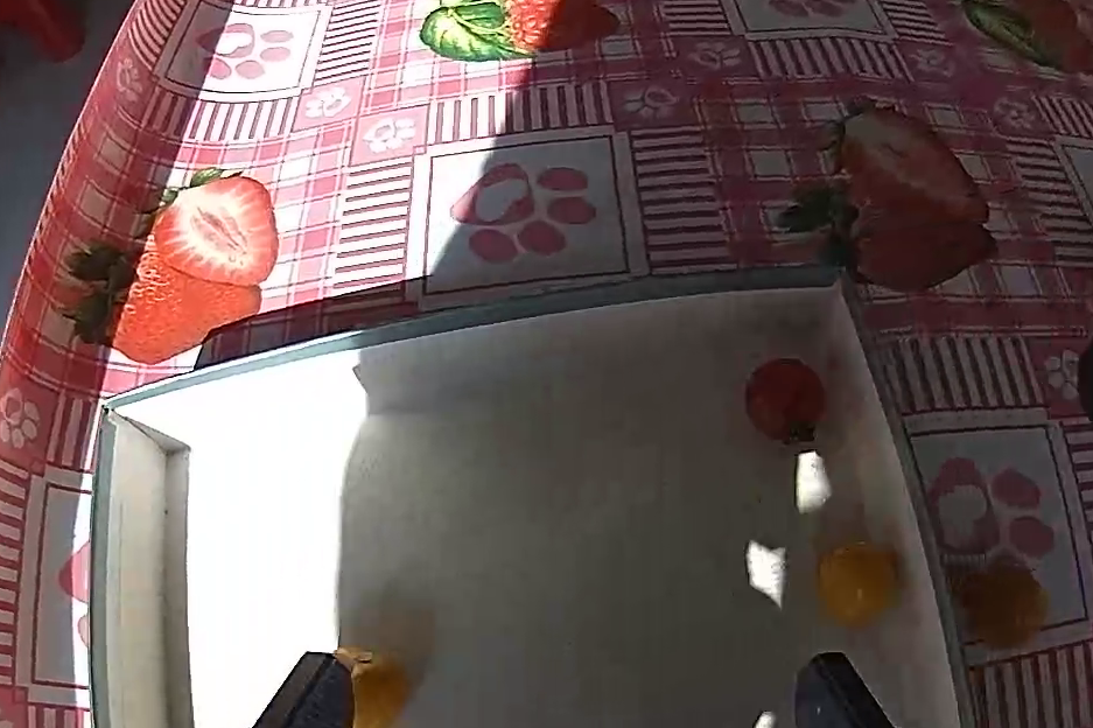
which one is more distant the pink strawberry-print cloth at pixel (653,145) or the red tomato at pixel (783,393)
the pink strawberry-print cloth
